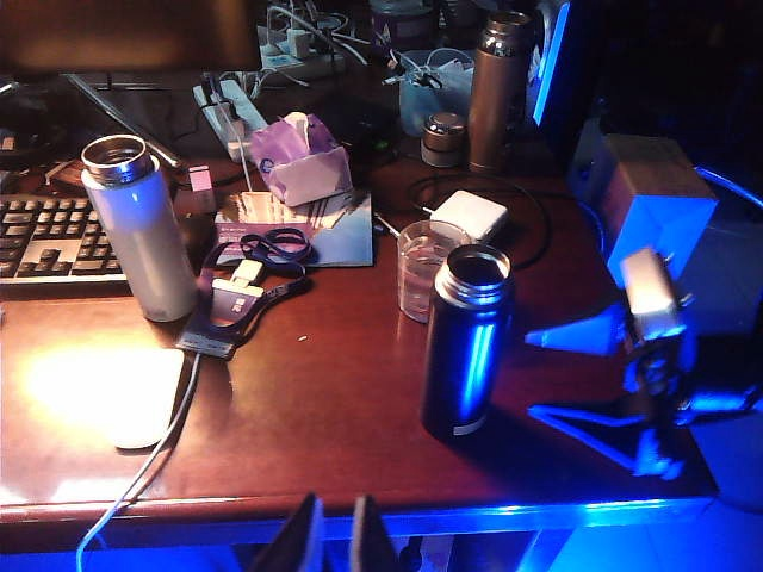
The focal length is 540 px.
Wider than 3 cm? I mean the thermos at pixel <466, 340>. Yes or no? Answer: Yes
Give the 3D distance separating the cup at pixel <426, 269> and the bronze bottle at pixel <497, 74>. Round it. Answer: ~34 cm
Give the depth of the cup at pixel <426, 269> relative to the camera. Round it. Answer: It's roughly 56 cm from the lens.
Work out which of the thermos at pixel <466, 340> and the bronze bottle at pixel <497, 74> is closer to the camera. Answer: Going with the thermos.
